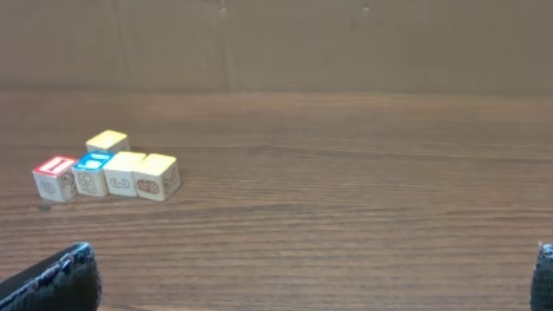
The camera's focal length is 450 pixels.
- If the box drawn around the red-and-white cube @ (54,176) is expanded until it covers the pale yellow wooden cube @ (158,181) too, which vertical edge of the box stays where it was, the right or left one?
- left
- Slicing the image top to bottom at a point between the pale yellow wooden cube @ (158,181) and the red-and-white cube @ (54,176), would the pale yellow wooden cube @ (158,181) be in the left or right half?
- right
